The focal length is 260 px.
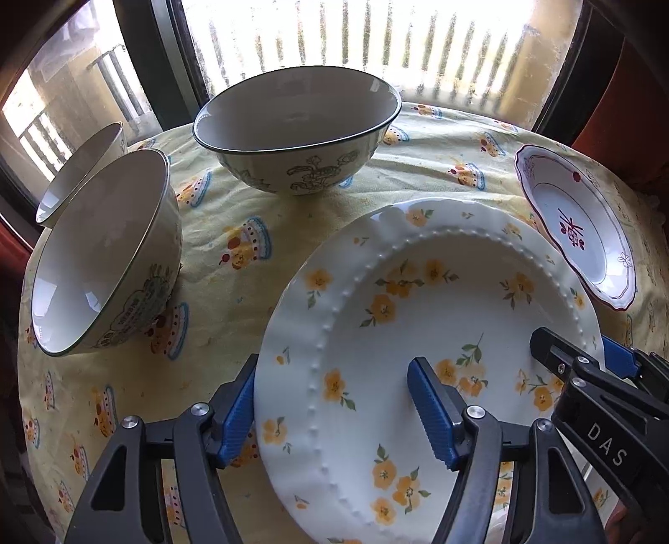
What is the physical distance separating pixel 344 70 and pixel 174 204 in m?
0.152

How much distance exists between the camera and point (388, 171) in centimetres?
18.2

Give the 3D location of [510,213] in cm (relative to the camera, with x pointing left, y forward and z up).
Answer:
(-14.2, 16.9, 6.5)

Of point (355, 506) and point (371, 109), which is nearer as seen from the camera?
point (355, 506)

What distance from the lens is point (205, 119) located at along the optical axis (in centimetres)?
11.9

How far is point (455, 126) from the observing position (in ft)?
0.701

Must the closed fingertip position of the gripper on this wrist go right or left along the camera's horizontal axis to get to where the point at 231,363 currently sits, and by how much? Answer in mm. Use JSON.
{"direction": "left", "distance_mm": 57}

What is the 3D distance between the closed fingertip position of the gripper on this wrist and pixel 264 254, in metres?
0.076

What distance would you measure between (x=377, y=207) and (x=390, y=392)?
0.385 ft

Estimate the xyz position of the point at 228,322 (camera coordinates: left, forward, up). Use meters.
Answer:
(0.062, 0.137, -0.017)

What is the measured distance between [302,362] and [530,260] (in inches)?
5.30

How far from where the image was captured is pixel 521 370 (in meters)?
0.118

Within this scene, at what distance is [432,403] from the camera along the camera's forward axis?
8.3 centimetres

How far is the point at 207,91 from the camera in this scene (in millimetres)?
325

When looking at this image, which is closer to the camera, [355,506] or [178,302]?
[355,506]

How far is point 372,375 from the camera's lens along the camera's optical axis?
0.382 ft

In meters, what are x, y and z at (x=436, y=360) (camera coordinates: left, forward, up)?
(-0.052, 0.124, -0.035)

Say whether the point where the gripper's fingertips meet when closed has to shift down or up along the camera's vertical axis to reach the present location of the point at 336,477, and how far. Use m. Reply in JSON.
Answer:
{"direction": "down", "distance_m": 0.039}

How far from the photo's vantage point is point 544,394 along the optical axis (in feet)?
0.354

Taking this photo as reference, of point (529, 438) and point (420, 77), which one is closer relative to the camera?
point (529, 438)

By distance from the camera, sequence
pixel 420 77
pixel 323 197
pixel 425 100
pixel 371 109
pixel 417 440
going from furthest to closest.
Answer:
pixel 425 100
pixel 420 77
pixel 323 197
pixel 371 109
pixel 417 440

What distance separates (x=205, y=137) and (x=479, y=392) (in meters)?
0.207

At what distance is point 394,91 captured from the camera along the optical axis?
121mm

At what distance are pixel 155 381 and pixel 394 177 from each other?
0.715 feet

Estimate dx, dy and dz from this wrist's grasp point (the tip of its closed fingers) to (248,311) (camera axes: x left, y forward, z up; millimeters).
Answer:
(50, 9, 24)

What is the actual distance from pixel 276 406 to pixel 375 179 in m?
0.163

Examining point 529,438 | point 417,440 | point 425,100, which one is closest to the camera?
point 529,438
